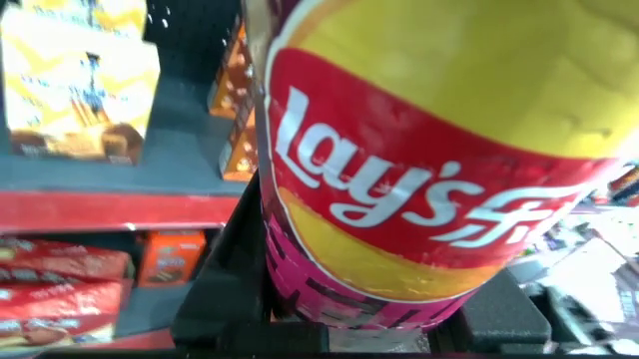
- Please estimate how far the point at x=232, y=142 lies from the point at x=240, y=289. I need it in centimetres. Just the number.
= 38.5
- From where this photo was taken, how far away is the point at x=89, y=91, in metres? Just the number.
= 0.308
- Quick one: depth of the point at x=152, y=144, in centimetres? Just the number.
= 45.3
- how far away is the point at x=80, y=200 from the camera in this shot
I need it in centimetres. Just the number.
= 34.4
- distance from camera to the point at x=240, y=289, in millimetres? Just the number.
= 76
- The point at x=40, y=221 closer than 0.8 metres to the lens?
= yep
